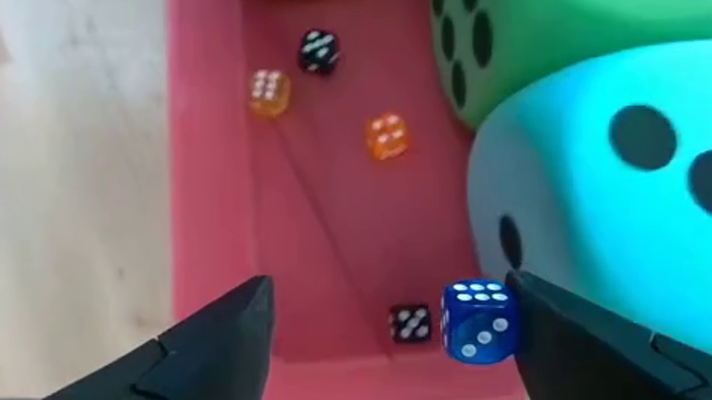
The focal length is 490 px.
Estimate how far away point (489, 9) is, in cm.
14.4
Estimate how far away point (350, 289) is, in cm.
18.9
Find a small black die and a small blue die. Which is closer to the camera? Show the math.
Small black die: pixel (411, 323), depth ≈ 18.2 cm
Small blue die: pixel (480, 319), depth ≈ 9.9 cm
Depths: 9.9 < 18.2
Answer: small blue die
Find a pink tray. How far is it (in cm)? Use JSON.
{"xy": [325, 387], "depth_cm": 18.1}
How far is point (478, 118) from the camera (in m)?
0.171
